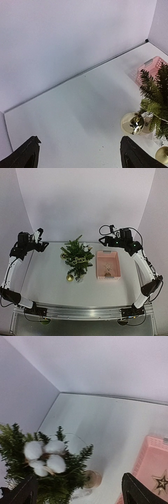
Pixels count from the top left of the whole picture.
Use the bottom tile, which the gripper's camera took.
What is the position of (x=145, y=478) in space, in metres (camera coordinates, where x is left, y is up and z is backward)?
(-0.220, -0.209, -0.359)

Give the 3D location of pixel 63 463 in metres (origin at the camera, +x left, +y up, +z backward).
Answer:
(0.033, -0.069, -0.183)

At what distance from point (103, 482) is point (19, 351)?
85.1 cm

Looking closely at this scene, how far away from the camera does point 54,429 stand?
73.6cm

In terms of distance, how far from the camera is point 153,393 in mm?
464

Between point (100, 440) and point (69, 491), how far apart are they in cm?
35.4

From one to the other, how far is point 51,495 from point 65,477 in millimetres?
47

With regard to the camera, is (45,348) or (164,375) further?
(45,348)

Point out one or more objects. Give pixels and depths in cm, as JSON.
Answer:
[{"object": "white cotton tuft", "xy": [56, 463], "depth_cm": 17.8}]

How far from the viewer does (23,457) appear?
0.215m

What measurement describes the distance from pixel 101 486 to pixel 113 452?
15.1 cm

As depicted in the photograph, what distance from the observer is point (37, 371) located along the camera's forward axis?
731 mm

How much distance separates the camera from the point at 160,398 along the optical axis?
0.464m

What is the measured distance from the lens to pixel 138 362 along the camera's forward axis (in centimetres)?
36.3

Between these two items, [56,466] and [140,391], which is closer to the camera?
[56,466]

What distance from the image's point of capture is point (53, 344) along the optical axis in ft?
1.496

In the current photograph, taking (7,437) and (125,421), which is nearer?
(7,437)

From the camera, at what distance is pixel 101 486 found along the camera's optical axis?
428 mm
